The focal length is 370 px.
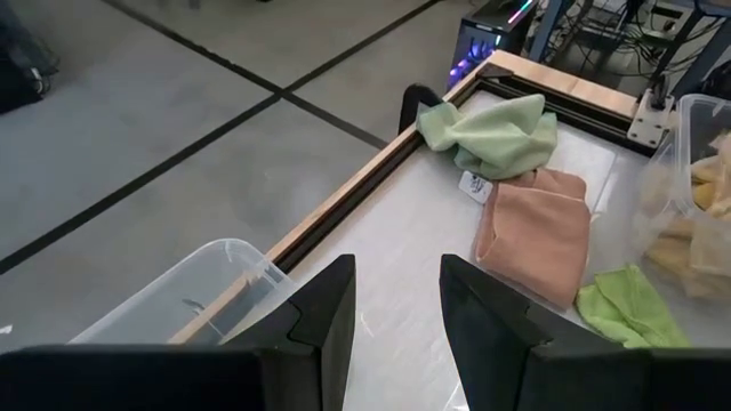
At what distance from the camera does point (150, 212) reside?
1.638m

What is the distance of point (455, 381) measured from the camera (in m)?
0.405

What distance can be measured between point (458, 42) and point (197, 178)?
1.449 metres

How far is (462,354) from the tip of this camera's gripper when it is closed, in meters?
0.030

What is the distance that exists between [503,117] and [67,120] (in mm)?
2407

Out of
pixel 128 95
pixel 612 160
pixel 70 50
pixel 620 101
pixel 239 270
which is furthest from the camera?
pixel 70 50

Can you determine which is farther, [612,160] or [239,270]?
[612,160]

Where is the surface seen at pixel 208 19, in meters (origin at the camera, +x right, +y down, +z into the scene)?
(-1.245, -1.474, 2.860)

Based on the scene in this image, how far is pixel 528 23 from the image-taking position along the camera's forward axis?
1827 millimetres

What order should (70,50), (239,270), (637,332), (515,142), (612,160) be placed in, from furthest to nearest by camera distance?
(70,50) > (612,160) > (515,142) > (637,332) > (239,270)

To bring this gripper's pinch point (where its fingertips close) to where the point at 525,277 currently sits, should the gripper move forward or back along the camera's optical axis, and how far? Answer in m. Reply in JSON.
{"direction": "forward", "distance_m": 0.341}

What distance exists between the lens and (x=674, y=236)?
41.1cm

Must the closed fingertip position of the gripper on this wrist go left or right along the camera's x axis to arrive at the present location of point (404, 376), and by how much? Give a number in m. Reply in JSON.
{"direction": "right", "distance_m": 0.031}

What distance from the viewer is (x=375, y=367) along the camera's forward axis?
0.415 metres

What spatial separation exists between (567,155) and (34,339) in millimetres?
1738

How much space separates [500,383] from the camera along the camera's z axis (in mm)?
69

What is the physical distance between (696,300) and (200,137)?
2065 mm

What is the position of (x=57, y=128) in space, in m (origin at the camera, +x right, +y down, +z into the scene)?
(-1.692, -0.439, 1.994)

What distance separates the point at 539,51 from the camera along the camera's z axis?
1.628 m

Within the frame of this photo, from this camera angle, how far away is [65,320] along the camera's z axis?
1330 millimetres

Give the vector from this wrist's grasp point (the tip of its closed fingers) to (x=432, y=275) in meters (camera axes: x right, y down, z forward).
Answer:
(0.074, 0.069, 0.377)

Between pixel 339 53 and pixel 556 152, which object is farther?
pixel 339 53

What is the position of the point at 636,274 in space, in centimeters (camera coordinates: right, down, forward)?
(33.5, 8.2, 45.7)

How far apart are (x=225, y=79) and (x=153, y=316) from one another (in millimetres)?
2343

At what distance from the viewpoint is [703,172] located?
45.9cm

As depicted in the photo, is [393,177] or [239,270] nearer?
[239,270]

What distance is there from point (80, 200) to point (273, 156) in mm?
891
